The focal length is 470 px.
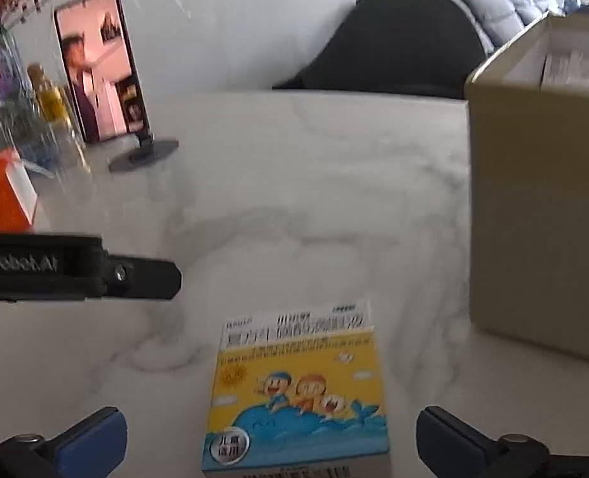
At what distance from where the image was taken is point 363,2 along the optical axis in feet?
5.132

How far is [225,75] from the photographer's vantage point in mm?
1122

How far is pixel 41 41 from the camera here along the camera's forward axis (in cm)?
74.0

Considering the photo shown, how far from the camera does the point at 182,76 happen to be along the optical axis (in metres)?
1.016

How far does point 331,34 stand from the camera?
1455 millimetres

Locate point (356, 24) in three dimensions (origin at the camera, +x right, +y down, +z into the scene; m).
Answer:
(0.216, -0.750, 1.537)

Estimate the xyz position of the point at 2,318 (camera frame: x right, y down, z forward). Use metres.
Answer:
(-0.292, 0.072, 0.411)

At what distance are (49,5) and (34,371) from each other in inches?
28.67

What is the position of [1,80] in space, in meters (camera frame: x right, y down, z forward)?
(-0.413, -0.244, 0.570)

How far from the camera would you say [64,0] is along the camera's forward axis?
76.2 centimetres

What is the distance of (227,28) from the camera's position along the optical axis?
1.105 meters

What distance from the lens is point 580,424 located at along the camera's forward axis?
20.6 cm

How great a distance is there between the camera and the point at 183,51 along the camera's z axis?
1010 millimetres
